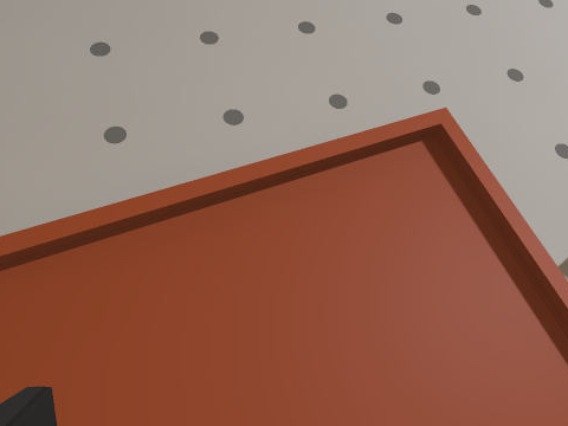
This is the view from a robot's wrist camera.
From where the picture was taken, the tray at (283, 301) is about 18.6 centimetres away.
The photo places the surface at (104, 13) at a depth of 25.2 centimetres.
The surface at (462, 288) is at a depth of 19.5 centimetres.
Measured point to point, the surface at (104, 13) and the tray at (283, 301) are 16.7 centimetres apart.
